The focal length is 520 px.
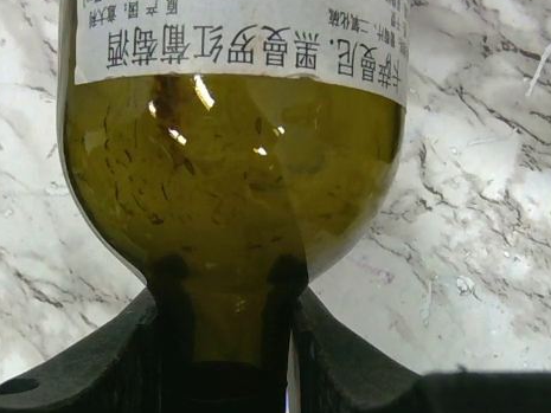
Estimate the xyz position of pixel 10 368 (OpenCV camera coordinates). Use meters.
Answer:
(-0.138, 0.084, 0.257)

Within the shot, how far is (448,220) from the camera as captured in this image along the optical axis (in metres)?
0.224

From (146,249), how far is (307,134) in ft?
0.121

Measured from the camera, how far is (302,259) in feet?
0.331

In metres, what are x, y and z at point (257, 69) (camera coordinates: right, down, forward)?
(-0.003, -0.021, 0.080)

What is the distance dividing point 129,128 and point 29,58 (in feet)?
0.649

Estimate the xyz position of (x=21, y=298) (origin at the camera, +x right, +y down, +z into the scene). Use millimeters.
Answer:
(-129, 47, 254)

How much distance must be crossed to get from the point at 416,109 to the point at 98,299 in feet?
0.567

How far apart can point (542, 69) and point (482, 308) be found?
0.103m

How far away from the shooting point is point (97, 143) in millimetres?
87

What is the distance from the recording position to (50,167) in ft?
0.812

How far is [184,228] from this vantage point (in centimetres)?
9.0

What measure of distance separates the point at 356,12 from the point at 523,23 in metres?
0.163

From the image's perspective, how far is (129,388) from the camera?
8.6 cm

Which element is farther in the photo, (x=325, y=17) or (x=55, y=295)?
(x=55, y=295)

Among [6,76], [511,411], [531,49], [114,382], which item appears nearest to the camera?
[511,411]

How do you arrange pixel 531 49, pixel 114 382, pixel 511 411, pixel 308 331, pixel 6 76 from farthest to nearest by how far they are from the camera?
1. pixel 6 76
2. pixel 531 49
3. pixel 308 331
4. pixel 114 382
5. pixel 511 411

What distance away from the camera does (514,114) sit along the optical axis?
0.219 m

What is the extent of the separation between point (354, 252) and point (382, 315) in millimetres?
31

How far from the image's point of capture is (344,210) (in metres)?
0.097

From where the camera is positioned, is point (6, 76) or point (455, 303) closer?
point (455, 303)

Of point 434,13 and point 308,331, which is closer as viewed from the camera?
point 308,331

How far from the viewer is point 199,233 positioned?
0.091 meters
